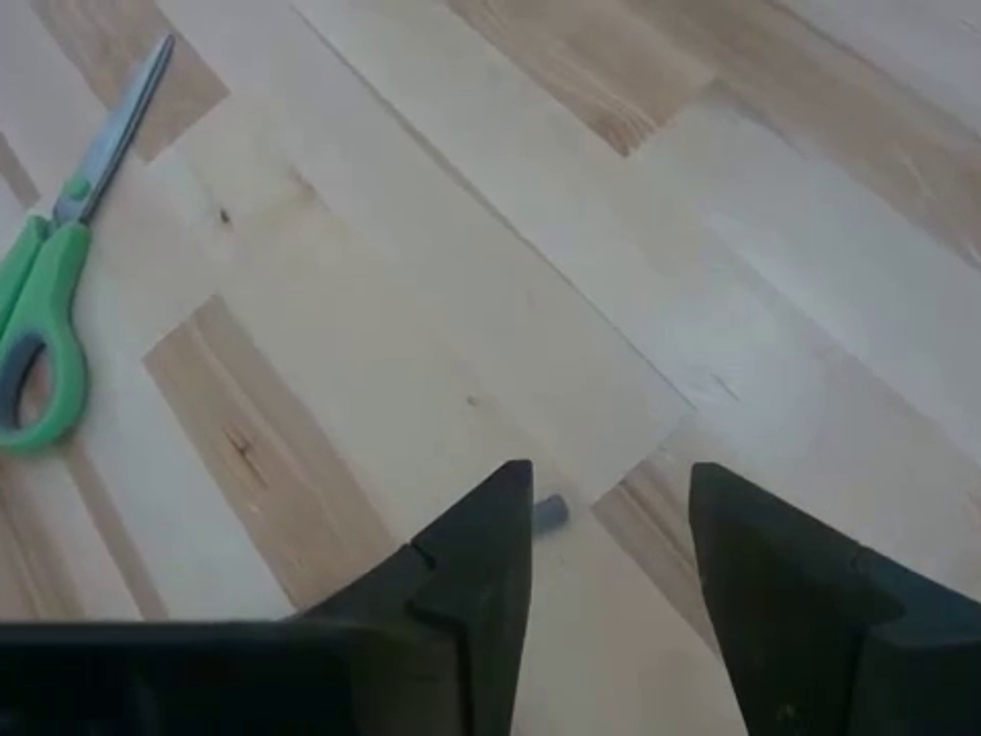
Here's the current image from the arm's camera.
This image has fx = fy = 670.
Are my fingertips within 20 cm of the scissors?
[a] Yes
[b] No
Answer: [b]
